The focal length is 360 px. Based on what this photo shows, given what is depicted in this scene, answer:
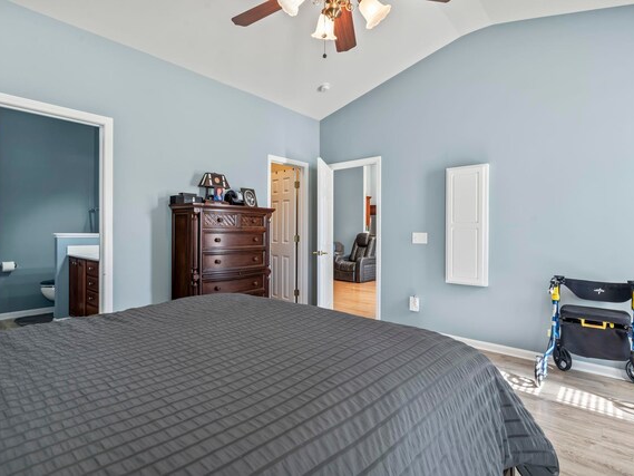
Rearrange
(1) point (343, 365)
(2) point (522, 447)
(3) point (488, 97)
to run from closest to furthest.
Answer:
(1) point (343, 365) < (2) point (522, 447) < (3) point (488, 97)

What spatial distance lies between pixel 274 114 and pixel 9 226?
3504mm

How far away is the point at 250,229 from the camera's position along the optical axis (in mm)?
3504

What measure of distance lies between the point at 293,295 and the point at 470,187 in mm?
2574

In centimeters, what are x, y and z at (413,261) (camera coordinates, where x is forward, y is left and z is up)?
(402, -109, -26)

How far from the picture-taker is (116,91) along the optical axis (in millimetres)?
2870

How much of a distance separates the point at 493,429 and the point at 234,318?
1053mm

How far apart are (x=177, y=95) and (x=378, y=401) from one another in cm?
330

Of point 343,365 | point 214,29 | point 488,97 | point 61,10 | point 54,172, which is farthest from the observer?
point 54,172

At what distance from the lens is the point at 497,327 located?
3.49 m

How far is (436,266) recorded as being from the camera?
3.85 meters

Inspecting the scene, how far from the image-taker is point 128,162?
2950 millimetres

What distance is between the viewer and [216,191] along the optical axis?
3.49m

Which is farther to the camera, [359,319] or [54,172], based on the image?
[54,172]

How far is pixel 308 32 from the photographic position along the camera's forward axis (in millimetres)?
3255

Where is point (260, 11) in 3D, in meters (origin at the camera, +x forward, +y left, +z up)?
(2.18, 0.35, 1.39)

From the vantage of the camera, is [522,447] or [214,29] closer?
[522,447]

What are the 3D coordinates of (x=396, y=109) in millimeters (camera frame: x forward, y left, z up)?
(4137, -912, 1484)

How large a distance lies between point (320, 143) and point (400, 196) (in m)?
1.48

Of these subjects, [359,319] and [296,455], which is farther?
[359,319]

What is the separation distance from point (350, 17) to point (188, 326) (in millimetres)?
2016

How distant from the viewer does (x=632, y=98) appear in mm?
2868

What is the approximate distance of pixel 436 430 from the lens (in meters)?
0.96
